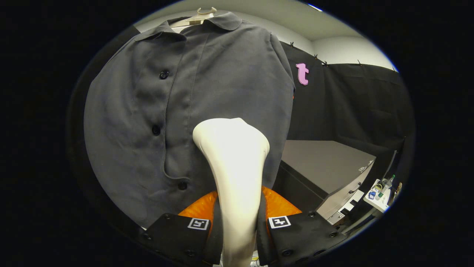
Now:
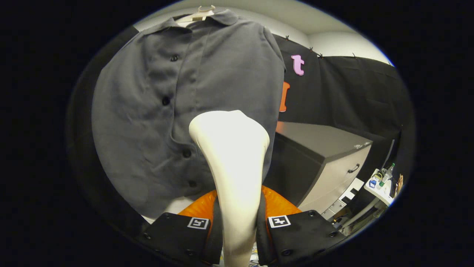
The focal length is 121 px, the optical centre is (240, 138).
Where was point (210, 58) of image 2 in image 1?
[207, 74]
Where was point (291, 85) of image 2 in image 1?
[295, 96]
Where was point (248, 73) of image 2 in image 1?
[251, 94]
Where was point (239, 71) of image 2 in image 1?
[241, 91]
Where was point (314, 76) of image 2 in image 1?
[318, 86]
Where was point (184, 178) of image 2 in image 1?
[181, 206]
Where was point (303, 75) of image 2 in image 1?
[307, 85]
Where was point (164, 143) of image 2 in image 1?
[158, 174]
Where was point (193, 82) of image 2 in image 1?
[186, 107]
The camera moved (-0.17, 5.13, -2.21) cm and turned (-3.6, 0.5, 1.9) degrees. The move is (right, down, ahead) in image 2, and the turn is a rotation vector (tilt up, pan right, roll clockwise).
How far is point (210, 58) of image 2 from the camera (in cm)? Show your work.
Match in image 1: (207, 74)
Lens distortion: too large to triangulate
Depth by eye: about 18.0 cm
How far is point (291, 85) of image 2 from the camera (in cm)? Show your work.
Match in image 1: (295, 96)
Lens distortion: too large to triangulate
Depth by eye: about 97.1 cm
